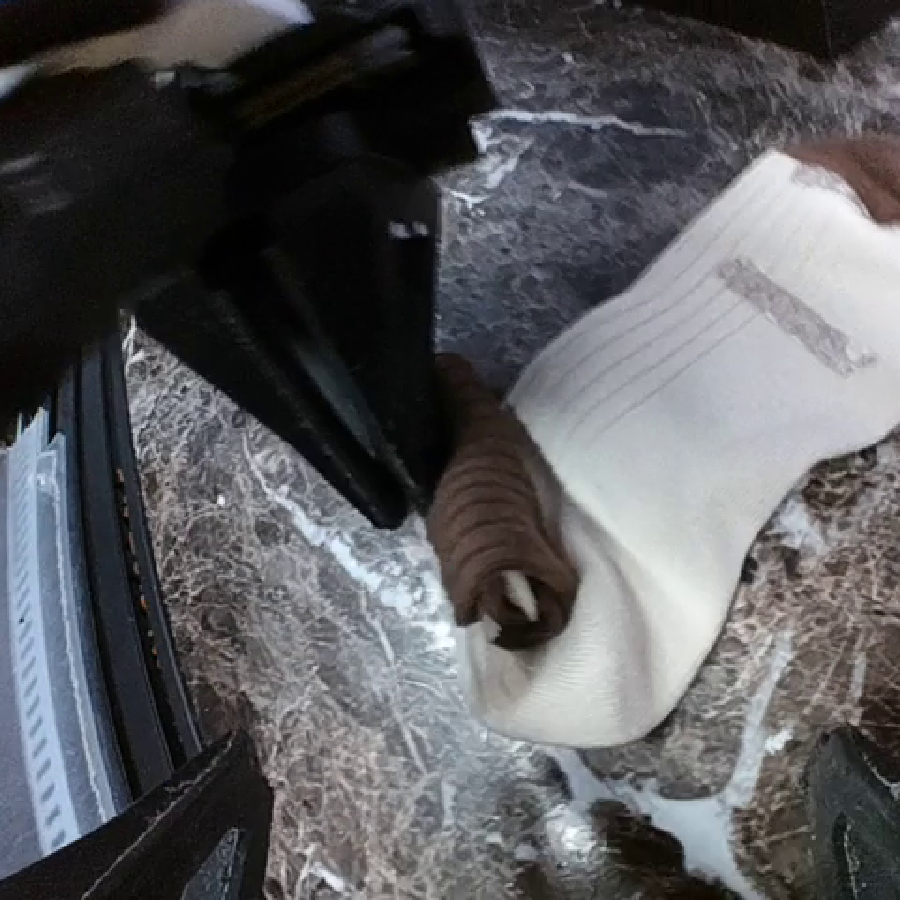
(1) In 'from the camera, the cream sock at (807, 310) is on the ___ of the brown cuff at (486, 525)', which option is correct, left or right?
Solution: Right.
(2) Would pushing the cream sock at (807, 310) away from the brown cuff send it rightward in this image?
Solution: Yes.
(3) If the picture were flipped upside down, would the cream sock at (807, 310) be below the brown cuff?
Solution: Yes.
